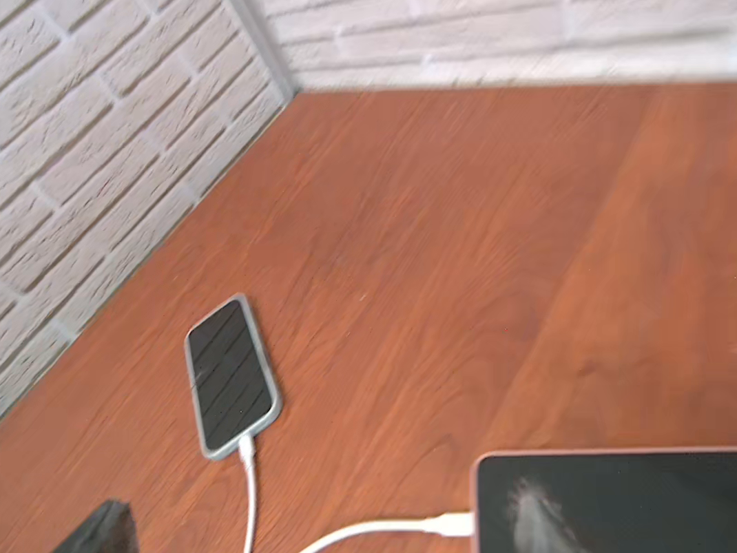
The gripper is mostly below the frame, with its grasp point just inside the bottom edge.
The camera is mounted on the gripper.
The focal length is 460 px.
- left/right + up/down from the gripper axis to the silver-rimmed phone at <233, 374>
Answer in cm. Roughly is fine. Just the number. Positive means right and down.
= [-9, 19]
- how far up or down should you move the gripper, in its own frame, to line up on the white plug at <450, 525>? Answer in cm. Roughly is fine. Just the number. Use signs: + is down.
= 16
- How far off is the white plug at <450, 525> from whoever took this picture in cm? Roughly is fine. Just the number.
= 27
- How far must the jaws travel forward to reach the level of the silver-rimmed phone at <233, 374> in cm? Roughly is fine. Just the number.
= 28
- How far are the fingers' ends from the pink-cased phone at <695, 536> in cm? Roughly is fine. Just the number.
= 22
